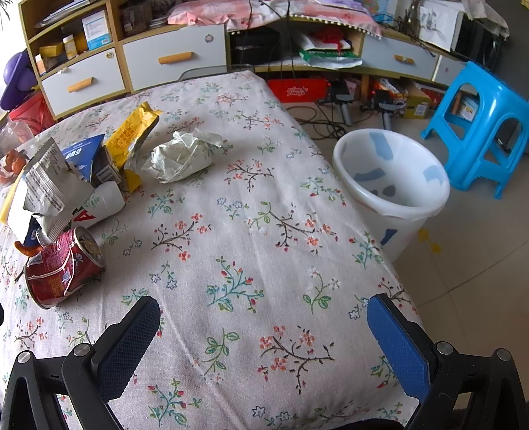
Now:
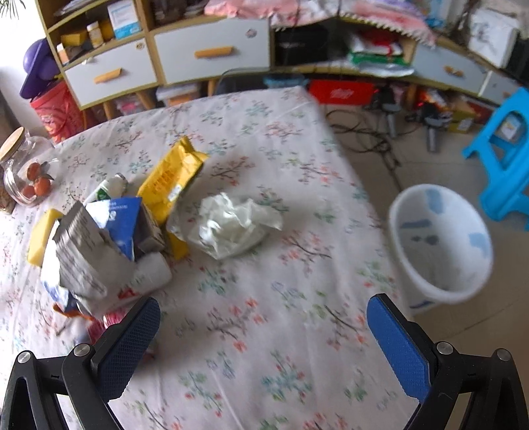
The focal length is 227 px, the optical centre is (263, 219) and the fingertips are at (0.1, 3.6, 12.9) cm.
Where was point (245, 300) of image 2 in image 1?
[190, 215]
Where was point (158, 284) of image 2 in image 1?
[112, 211]
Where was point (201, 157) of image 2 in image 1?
[157, 113]
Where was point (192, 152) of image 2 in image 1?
[150, 111]
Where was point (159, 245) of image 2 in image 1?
[116, 177]
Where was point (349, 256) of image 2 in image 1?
[291, 174]
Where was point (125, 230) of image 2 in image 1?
[87, 157]
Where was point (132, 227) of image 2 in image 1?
[93, 154]
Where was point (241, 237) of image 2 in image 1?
[186, 158]
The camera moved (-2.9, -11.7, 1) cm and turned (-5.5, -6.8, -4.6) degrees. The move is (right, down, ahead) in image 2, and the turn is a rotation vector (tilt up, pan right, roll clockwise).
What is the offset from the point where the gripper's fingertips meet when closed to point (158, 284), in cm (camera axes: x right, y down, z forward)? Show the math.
Same point in image 1: (112, 211)
Lens distortion: too large to triangulate
Depth by eye ≈ 22.9 cm
Right of the camera ≈ -11.9 cm
Down from the camera ≈ 7.4 cm
From the fingertips = (right, down, depth) - fingertips = (-11.9, 7.4, 22.9) - (0.1, 3.6, 12.9) = (-12.0, 3.8, 10.0) cm
If I closed now, would that point be between the fingertips? no
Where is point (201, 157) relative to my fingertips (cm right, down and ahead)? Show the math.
Same point in image 1: (157, 113)
Lens distortion: too large to triangulate
Depth by eye ≈ 27.2 cm
Right of the camera ≈ -7.8 cm
Down from the camera ≈ -7.9 cm
From the fingertips = (right, down, depth) - fingertips = (-7.8, -7.9, 27.2) - (0.1, 3.6, 12.9) = (-7.9, -11.5, 14.3) cm
If I closed now, would that point be between the fingertips? no
